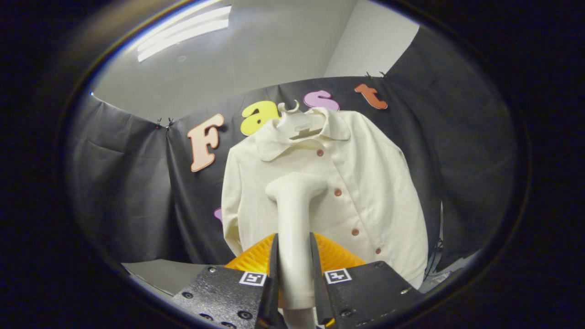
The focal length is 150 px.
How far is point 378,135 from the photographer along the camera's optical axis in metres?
0.34

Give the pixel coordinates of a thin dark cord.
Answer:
[437,256]

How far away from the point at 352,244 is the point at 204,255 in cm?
69.7

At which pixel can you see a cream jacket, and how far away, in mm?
(365, 183), 294 mm

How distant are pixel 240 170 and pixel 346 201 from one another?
0.763 ft

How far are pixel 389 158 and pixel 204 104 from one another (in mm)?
2468

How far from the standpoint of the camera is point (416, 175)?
613mm

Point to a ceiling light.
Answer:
(183,34)

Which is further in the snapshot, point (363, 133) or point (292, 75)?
point (292, 75)

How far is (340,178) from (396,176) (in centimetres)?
14.8

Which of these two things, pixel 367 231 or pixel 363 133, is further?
pixel 363 133

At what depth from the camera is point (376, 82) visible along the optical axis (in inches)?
34.87

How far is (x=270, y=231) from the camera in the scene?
25.4cm

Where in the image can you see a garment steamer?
(295, 214)

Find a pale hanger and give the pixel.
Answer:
(294, 113)

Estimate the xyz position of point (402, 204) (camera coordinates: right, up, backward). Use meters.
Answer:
(0.240, -0.088, -0.267)

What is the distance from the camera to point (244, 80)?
173.2 cm

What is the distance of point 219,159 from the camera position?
666 mm

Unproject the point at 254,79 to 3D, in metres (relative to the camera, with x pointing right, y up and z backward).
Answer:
(-0.621, 1.561, -1.777)

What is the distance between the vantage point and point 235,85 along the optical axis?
68.51 inches

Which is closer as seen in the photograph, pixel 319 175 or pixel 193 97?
pixel 319 175

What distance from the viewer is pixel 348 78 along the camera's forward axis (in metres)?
0.90
